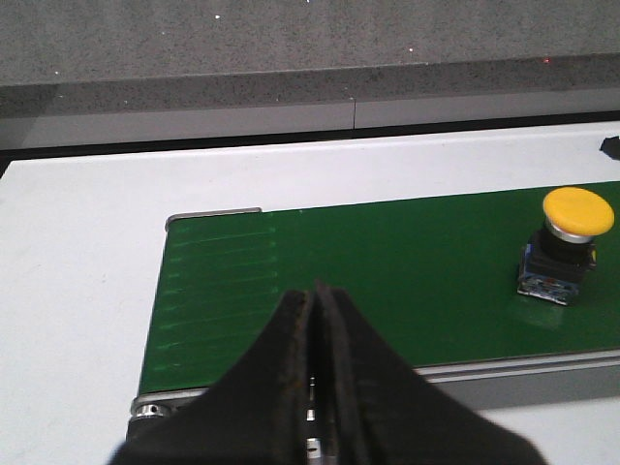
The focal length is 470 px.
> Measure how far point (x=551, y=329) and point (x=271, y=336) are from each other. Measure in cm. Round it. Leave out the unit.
27
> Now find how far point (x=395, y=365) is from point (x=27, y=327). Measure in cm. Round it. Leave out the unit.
41
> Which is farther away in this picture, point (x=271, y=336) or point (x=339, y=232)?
point (x=339, y=232)
